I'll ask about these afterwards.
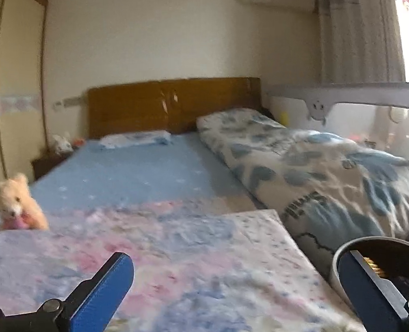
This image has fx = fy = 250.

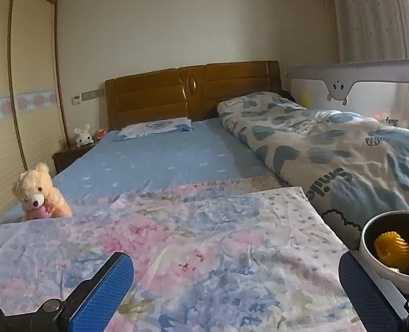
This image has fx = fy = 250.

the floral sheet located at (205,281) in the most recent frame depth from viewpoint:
33 centimetres.
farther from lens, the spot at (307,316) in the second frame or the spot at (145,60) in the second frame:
The spot at (145,60) in the second frame.
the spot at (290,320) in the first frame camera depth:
26 centimetres.
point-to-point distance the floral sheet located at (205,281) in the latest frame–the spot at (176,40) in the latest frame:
246 centimetres.
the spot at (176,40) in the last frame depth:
231 centimetres.
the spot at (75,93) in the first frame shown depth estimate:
231 centimetres.
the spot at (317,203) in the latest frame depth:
58 centimetres.
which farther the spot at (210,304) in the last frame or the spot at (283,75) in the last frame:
The spot at (283,75) in the last frame.
